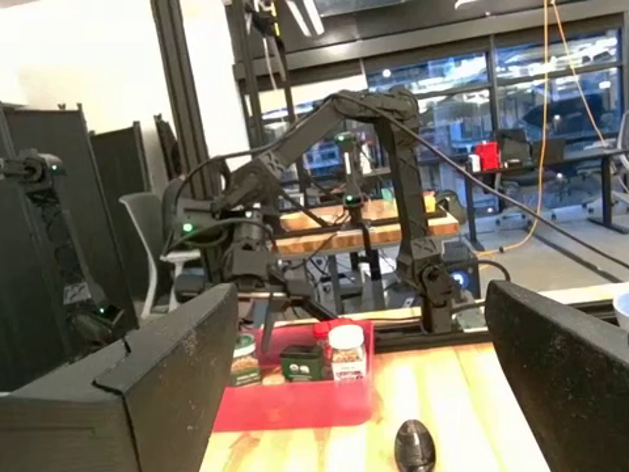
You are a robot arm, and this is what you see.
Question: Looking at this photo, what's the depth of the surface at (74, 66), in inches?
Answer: 144.2 inches

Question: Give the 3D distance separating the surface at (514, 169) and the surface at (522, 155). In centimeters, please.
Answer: 18.7 centimeters

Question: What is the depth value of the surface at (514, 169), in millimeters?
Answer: 3940 millimeters

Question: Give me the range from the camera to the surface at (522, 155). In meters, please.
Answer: 3.992 meters

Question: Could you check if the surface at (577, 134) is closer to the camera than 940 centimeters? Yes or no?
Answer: Yes

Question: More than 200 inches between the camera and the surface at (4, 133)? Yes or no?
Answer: No

